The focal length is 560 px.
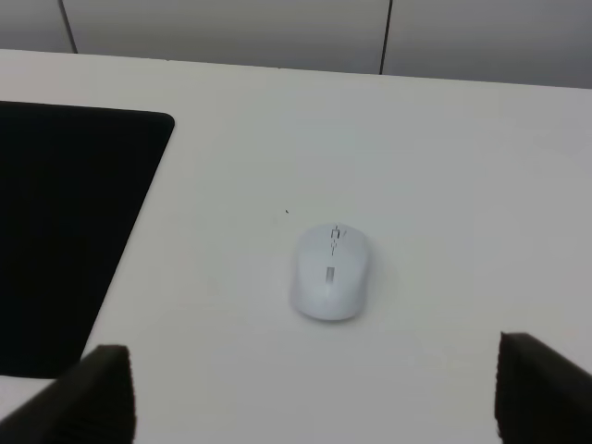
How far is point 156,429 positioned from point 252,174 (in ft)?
0.74

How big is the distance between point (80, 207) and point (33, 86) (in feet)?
0.58

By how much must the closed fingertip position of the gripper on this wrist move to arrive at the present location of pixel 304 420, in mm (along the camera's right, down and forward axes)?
(2, 94, 234)

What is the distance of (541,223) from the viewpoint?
1.545 feet

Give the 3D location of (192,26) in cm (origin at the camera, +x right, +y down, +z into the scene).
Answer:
(-11.7, -21.9, 63.3)

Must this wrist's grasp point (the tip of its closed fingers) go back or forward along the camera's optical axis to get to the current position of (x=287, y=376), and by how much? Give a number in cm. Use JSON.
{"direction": "forward", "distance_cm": 25.2}

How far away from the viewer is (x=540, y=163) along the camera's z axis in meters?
0.52

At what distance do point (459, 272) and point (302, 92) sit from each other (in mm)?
247

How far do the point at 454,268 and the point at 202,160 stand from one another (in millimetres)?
234

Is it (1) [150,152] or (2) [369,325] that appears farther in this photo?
(1) [150,152]

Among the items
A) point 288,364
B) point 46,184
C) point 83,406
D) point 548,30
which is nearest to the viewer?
point 83,406

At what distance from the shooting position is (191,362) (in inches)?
14.81

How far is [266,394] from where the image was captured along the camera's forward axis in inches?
14.33

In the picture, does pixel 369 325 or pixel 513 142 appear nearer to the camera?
pixel 369 325

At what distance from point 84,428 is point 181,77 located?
52.0 centimetres

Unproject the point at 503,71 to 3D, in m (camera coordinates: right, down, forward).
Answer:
(0.237, -0.175, 0.656)

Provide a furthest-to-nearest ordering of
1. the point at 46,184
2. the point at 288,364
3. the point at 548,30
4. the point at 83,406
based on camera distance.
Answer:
the point at 548,30 > the point at 46,184 > the point at 288,364 > the point at 83,406

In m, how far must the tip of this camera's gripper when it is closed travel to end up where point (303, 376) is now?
0.26

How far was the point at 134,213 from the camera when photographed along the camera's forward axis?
45.7 cm

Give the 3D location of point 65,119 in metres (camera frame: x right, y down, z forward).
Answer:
(-0.215, -0.095, 0.524)

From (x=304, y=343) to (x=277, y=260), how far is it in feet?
0.24

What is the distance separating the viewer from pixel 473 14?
1.992 ft

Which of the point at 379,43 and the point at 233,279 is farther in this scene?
the point at 379,43

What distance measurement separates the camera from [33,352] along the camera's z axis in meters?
0.38

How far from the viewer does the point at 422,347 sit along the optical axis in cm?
39.1

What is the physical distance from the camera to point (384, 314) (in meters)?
0.41

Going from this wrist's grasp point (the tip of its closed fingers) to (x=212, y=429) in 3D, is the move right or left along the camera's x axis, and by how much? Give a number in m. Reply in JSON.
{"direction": "left", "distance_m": 0.055}
